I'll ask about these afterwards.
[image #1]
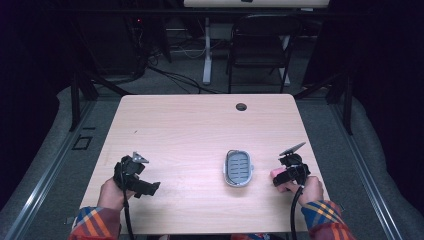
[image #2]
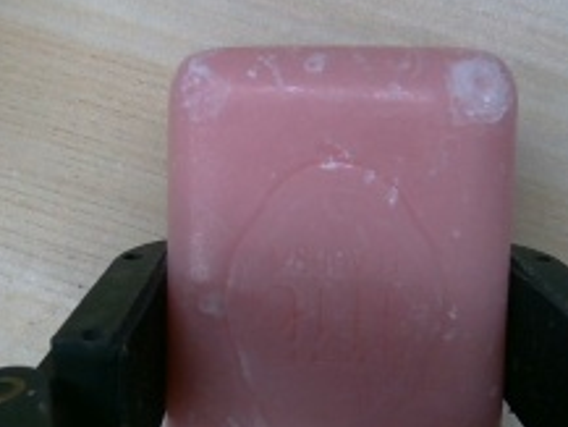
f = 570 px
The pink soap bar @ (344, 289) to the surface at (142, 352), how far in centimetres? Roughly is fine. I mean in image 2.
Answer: The Euclidean distance from the pink soap bar @ (344, 289) to the surface at (142, 352) measures 3 cm.
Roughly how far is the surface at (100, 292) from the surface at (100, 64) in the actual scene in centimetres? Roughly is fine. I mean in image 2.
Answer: The direct distance between the surface at (100, 292) and the surface at (100, 64) works out to 5 cm.
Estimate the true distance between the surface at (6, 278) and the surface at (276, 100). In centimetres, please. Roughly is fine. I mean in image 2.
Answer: Taking depth into account, the surface at (6, 278) and the surface at (276, 100) are 8 cm apart.
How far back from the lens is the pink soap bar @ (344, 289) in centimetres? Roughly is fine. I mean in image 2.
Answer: The depth of the pink soap bar @ (344, 289) is 8 cm.
